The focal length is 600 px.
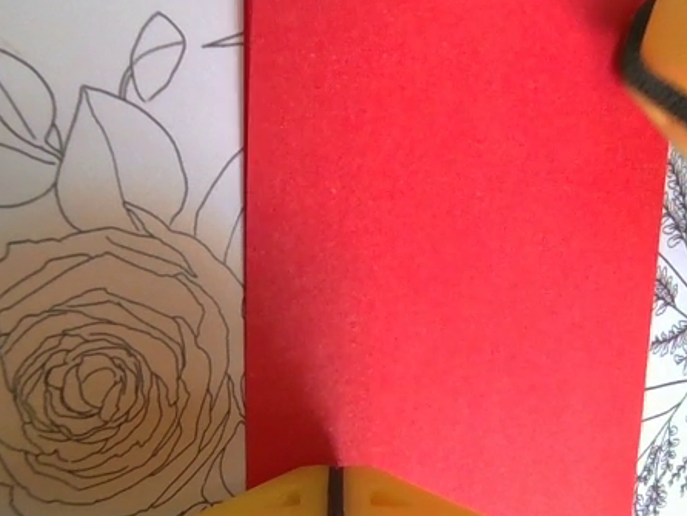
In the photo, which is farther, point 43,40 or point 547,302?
point 547,302

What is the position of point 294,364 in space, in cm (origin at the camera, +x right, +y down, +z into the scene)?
(-0.7, 1.5, 8.7)

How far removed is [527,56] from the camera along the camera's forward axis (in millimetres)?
102

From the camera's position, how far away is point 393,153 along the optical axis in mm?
90

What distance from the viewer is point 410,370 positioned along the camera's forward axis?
0.098 meters

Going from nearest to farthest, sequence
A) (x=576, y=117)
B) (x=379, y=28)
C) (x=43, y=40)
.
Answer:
(x=43, y=40), (x=379, y=28), (x=576, y=117)

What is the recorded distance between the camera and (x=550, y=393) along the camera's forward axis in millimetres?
119

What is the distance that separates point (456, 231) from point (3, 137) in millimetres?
66

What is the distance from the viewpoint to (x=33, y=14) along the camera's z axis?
64mm

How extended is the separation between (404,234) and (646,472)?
9.9 cm

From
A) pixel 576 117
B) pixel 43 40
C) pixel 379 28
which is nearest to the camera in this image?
pixel 43 40

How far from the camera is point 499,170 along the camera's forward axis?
0.102 meters

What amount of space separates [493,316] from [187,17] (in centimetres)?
6.9

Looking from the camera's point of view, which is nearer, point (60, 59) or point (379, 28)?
point (60, 59)

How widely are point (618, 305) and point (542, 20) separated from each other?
0.061 m

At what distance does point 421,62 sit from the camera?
0.091 meters

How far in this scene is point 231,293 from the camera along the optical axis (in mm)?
81

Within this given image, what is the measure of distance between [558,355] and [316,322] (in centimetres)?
5.6

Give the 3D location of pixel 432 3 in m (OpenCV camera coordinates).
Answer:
(0.013, -0.038, 0.090)

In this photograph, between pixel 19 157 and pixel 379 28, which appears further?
pixel 379 28

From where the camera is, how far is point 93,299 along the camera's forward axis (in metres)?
0.071

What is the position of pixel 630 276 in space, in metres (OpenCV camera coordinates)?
(0.060, 0.004, 0.128)
